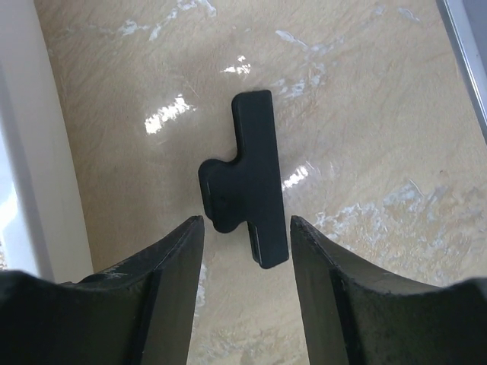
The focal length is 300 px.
Quick check: fingertips to the black clip, along the approach axis, how far (inches)?
0.8
